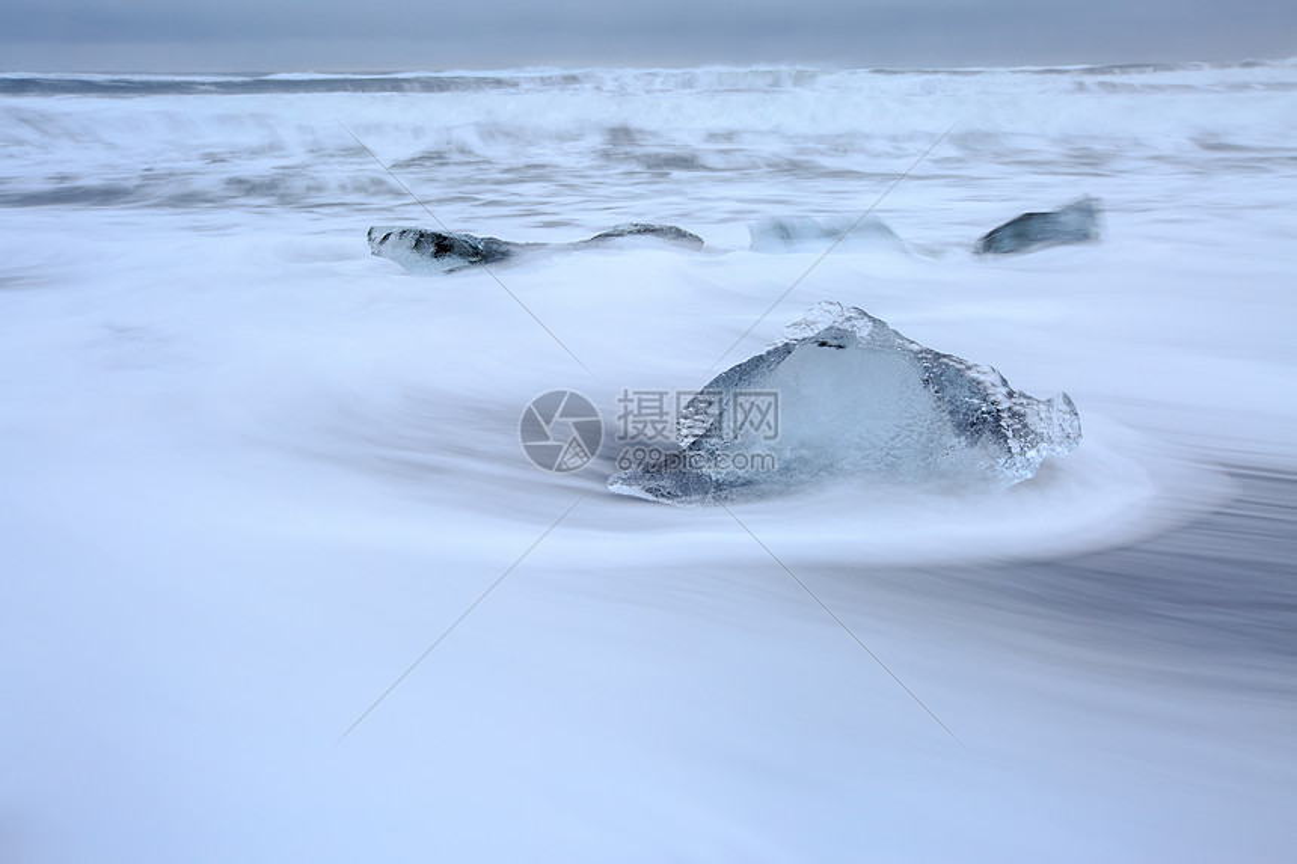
Of the two, the spot at 1231,742 and the small ice piece at 852,419, the farther is the small ice piece at 852,419.
The distance of the small ice piece at 852,419 from the spot at 931,649 is about 0.50 meters.
The estimated depth of the spot at 931,649 from the camera is 1.83 meters.
Between the spot at 619,629 and the spot at 836,419, the nearer to the camera turns out to be the spot at 619,629.
Measured point to point, the spot at 836,419 and the spot at 619,629 are 0.59 meters apart.
